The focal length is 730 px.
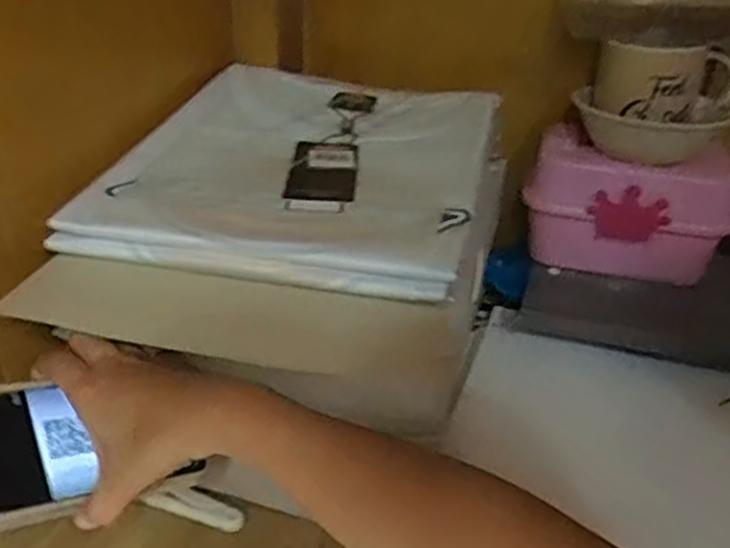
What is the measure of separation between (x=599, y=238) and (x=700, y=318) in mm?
110

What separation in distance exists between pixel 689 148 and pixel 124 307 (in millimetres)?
457

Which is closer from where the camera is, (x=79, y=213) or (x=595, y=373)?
(x=79, y=213)

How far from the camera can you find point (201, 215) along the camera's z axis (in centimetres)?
46.8

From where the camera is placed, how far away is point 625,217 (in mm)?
624

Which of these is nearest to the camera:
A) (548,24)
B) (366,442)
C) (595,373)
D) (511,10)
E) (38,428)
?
(366,442)

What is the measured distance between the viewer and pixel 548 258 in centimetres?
68.6

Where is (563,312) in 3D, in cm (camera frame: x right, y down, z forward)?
(16.9, 3.3, 62.0)

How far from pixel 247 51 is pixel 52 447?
47.3cm

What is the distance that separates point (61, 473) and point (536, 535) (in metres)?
0.247

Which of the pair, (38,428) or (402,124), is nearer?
(38,428)

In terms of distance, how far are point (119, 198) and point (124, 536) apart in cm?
22.3

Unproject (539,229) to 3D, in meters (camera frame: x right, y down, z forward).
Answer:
(0.160, -0.040, 0.667)

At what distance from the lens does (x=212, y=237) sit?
44.9 cm

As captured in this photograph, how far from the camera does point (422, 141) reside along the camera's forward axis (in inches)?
22.48

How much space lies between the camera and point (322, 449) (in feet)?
1.099

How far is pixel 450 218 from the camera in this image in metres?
0.477

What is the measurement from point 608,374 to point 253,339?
317mm

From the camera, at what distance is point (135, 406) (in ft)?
1.183

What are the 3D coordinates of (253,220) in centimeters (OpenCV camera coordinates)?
(-7.1, -3.4, 46.6)

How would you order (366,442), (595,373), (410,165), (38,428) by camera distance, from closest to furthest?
(366,442) < (38,428) < (410,165) < (595,373)

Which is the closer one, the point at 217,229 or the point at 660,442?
the point at 217,229

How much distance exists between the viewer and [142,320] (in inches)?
17.49
